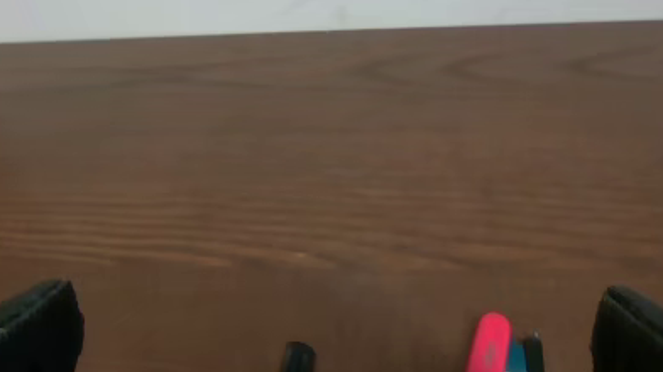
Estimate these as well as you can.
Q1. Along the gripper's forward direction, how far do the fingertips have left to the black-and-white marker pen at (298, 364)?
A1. 0.109m.

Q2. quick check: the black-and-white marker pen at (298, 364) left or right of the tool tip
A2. Left.

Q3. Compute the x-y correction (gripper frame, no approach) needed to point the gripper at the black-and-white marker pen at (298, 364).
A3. 0.015m to the left, 0.144m down.

